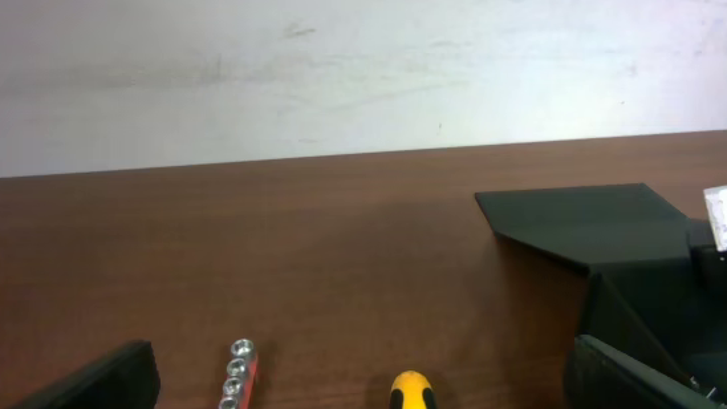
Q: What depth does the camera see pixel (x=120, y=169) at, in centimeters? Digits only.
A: 59.3
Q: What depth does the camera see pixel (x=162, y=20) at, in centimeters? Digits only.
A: 51.1
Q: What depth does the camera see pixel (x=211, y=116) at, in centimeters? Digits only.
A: 56.8
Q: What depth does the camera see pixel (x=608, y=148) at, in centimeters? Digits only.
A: 59.7
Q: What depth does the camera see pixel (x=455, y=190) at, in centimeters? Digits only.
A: 51.0
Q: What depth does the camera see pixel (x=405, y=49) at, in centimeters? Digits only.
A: 55.0
